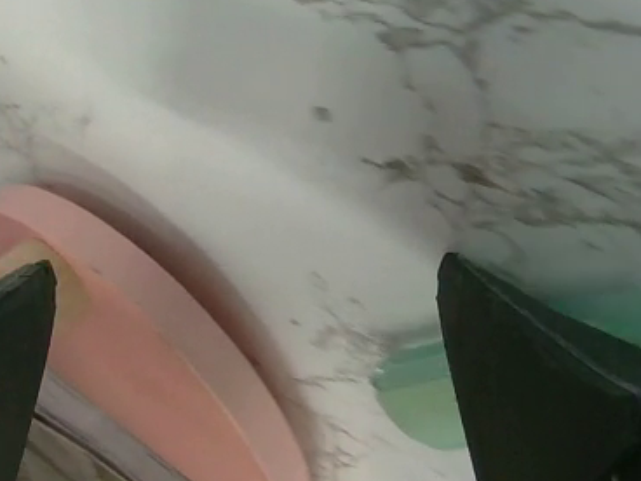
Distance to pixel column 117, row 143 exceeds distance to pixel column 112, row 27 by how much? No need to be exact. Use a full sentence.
The front-to-back separation from pixel column 112, row 27 back to pixel column 117, row 143 is 34mm.
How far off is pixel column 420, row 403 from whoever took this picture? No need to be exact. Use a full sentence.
In this image, the depth of pixel column 420, row 403 is roughly 194mm.
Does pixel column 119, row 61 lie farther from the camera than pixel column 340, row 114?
Yep
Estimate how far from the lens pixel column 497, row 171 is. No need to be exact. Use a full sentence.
From the viewpoint of this photo, pixel column 497, row 171 is 132mm away.
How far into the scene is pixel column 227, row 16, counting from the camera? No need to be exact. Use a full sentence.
Judging by eye, pixel column 227, row 16 is 146mm from the camera.
